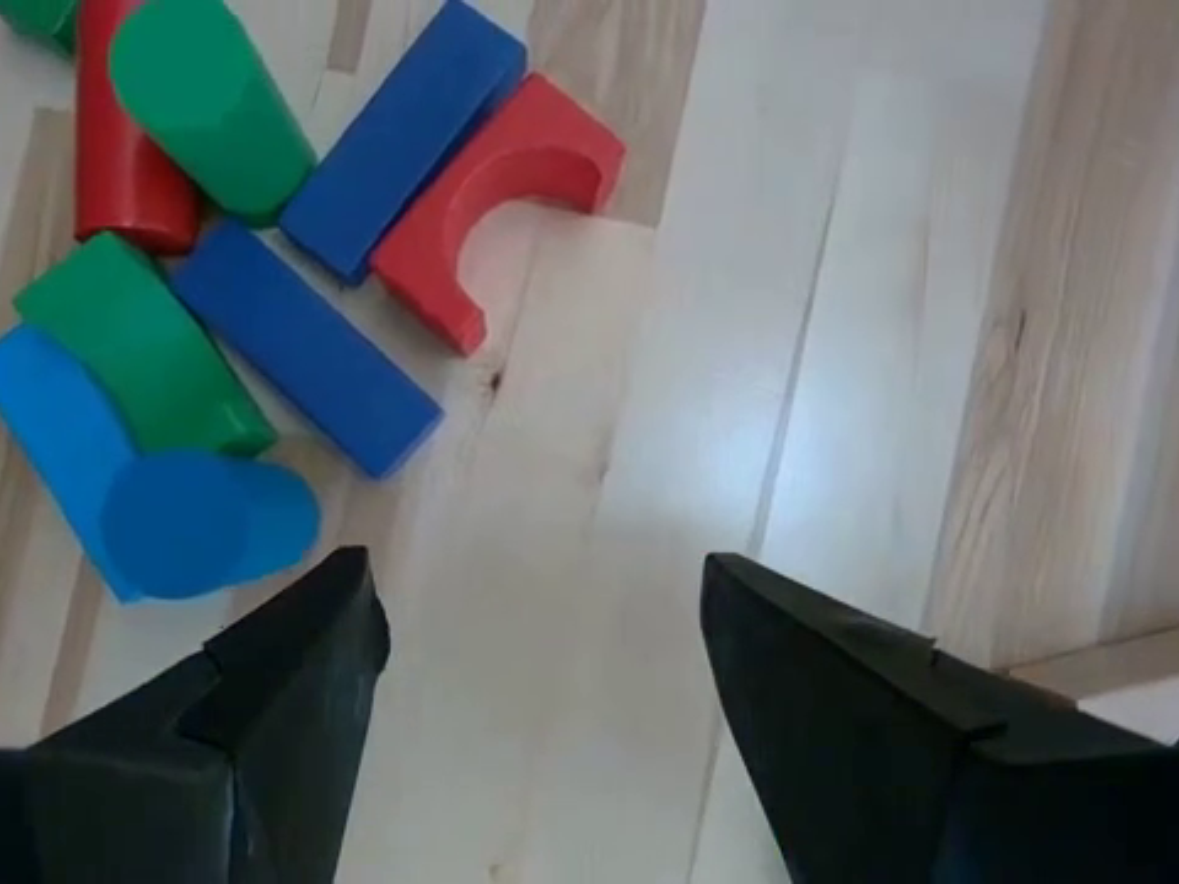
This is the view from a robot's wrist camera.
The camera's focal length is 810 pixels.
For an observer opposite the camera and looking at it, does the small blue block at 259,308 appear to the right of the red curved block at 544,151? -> Yes
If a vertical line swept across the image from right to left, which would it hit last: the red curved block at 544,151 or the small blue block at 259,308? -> The small blue block
